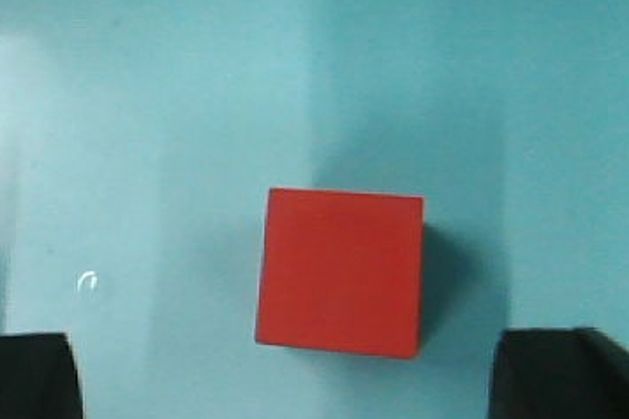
Find the depth of the red cube. (in centimetres) Just the number. Don't guess: give 'n/a' if it isn't shown.
19.2

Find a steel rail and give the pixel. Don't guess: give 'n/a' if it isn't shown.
n/a

